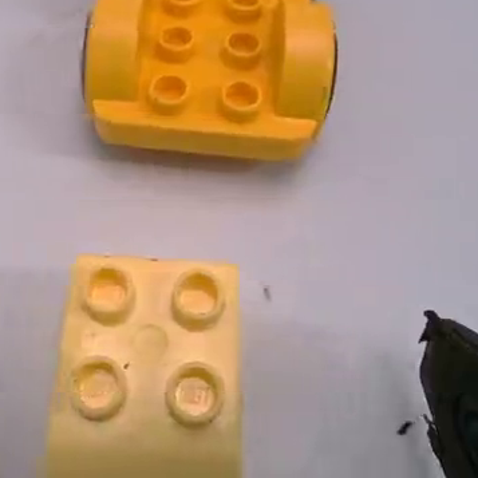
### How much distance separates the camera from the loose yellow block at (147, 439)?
As far as I can tell, the loose yellow block is 8.4cm from the camera.

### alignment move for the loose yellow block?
The planar move that aligns the end effector with the loose yellow block is 0.3cm left and 0.5cm down.

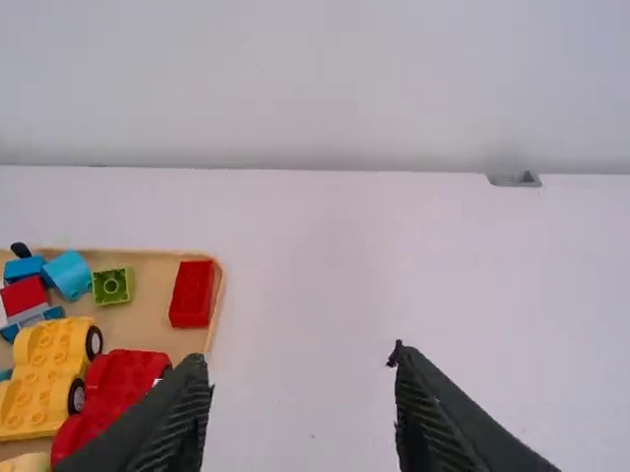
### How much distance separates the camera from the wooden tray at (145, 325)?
As far as I can tell, the wooden tray at (145, 325) is 37.6cm from the camera.

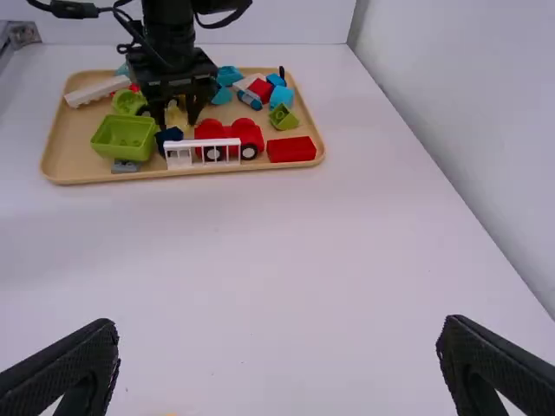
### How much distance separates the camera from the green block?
As far as I can tell, the green block is 44.8cm from the camera.

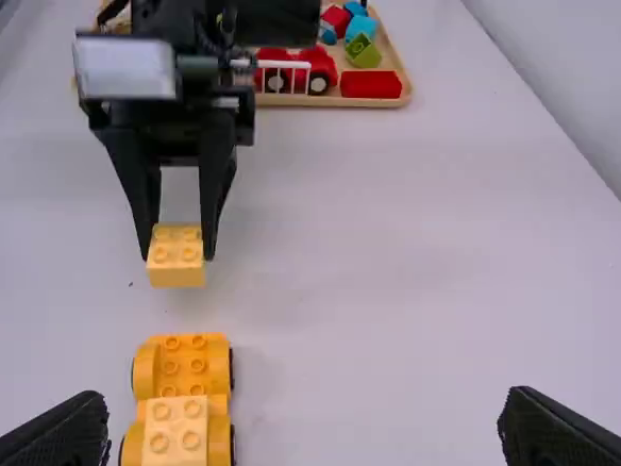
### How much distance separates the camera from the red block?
As far as I can tell, the red block is 46.5cm from the camera.

